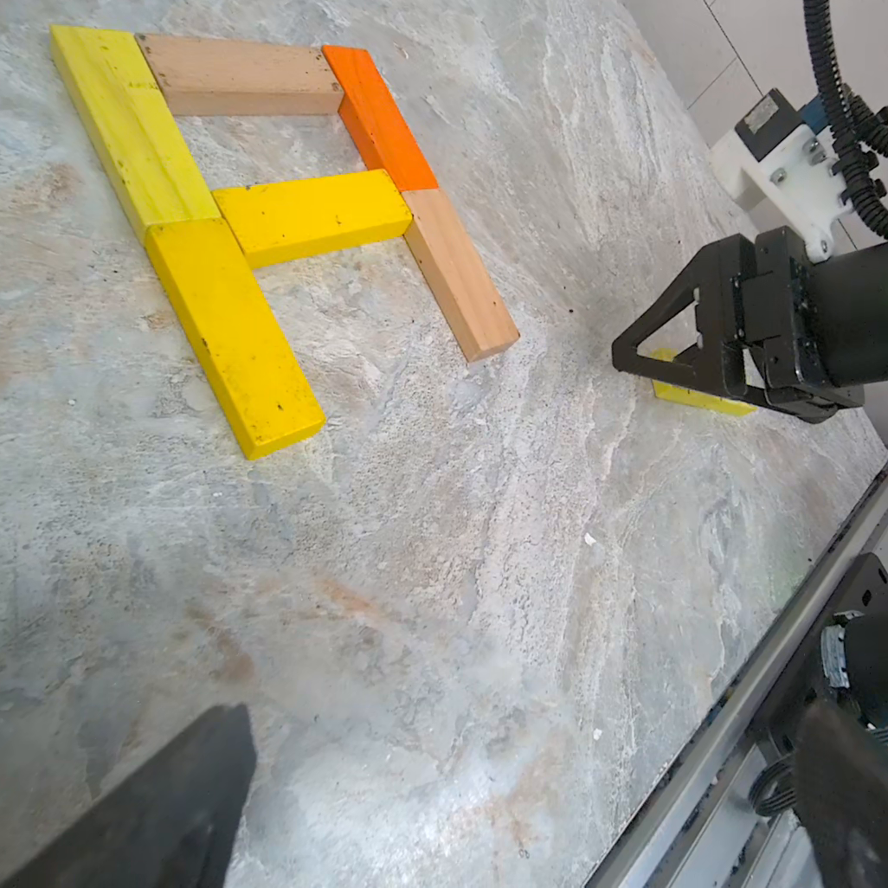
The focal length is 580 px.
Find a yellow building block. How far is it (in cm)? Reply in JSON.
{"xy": [138, 143], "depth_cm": 23.0}
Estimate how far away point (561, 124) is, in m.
0.439
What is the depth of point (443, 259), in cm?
29.7
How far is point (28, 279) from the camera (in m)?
0.201
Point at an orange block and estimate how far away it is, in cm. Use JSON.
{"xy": [370, 114], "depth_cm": 31.0}
